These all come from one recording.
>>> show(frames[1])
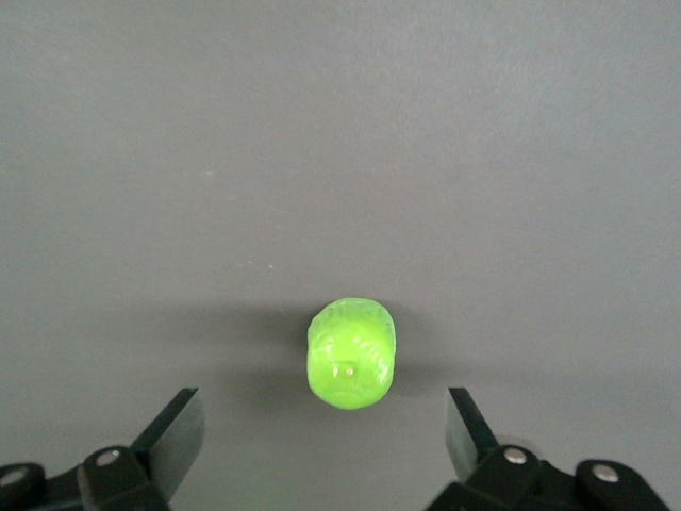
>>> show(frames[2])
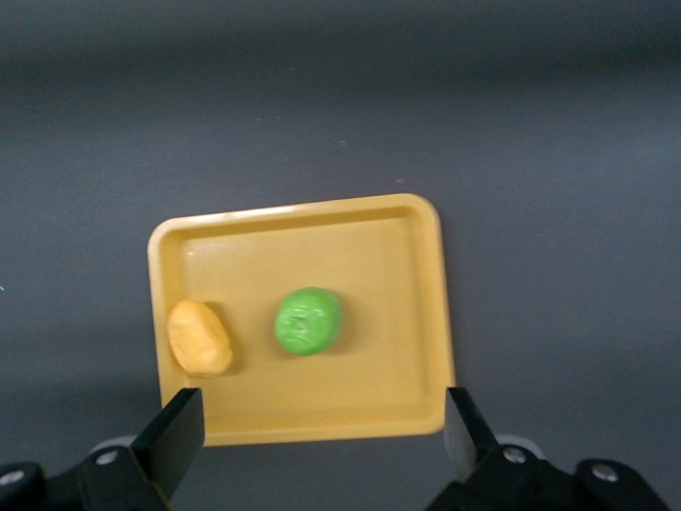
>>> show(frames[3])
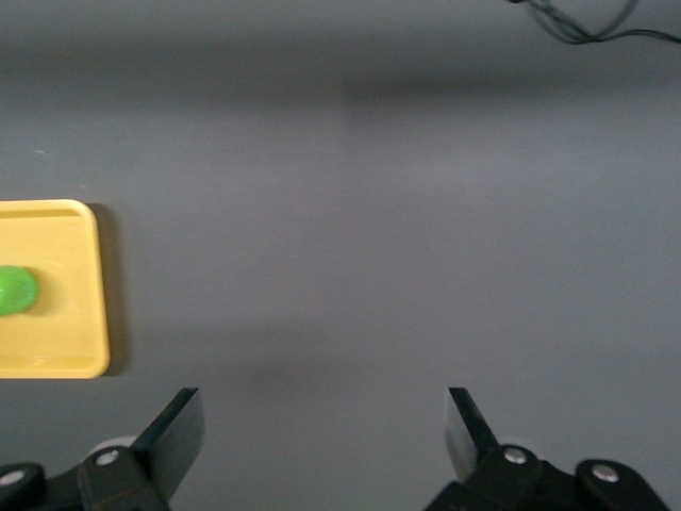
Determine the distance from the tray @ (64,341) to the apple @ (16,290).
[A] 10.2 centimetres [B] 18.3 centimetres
[A]
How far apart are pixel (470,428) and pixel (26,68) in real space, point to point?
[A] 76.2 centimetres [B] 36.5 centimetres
[A]
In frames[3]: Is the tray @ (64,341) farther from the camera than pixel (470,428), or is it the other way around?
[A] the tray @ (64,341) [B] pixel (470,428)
[A]
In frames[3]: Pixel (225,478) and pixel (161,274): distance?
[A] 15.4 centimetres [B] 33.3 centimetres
[B]
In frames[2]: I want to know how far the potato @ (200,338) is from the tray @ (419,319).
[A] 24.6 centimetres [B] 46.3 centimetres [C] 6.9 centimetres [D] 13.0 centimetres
[A]
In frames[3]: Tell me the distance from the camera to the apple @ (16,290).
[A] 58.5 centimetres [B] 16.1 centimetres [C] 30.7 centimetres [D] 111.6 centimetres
[A]
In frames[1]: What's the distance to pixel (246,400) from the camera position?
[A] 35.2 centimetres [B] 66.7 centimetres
[A]
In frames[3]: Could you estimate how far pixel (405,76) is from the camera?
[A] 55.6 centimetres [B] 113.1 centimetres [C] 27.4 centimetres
[A]
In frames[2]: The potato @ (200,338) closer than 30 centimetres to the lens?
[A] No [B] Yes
[A]
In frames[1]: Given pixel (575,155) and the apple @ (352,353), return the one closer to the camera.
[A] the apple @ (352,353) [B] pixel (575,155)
[A]
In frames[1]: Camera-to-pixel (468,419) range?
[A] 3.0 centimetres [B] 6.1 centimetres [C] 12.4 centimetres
[C]
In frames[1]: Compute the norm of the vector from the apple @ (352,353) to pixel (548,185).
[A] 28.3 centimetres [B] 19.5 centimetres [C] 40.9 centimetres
[B]
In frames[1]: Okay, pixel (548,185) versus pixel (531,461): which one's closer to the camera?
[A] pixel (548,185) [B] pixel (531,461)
[B]
